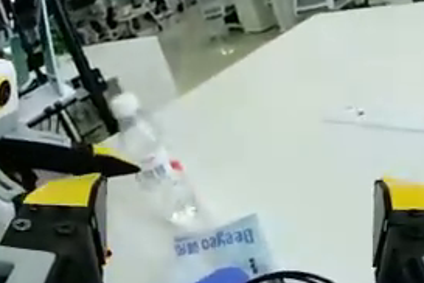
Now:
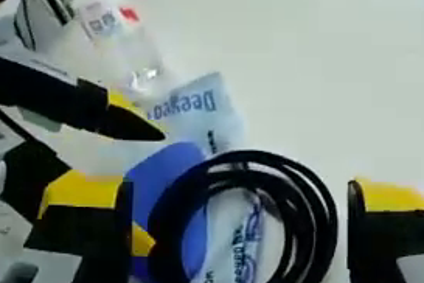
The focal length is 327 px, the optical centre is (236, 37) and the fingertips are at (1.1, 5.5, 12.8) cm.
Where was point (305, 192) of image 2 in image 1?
out of view
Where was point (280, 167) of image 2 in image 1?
[308, 280]
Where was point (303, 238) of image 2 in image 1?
out of view
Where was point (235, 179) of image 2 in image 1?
out of view
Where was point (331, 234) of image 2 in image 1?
out of view
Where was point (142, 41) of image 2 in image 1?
[183, 184]
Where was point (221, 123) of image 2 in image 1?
[259, 253]
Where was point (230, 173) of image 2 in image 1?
out of view
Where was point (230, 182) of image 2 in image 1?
out of view
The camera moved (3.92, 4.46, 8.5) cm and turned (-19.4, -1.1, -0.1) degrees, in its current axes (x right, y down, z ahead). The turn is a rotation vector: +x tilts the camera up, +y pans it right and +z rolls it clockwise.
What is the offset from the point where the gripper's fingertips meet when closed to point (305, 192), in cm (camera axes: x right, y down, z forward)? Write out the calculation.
Same point in image 1: out of view, so can't triangulate
Estimated depth: about 16.4 cm
Right of the camera: about 3.8 cm
Down from the camera: about 8.6 cm
Offset = (right, down, depth) - fingertips = (3.8, 8.6, 16.4) - (1.1, 5.5, 12.8) = (2.7, 3.1, 3.6) cm
Between the fingers? no
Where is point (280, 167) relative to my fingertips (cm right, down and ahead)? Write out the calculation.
Same point in image 1: (308, 280)
Lens distortion: too large to triangulate
Estimated depth: about 18.2 cm
Right of the camera: about 2.6 cm
Down from the camera: about 7.7 cm
Offset = (right, down, depth) - fingertips = (2.6, 7.7, 18.2) - (1.1, 5.5, 12.8) = (1.5, 2.2, 5.4) cm
Between the fingers? no
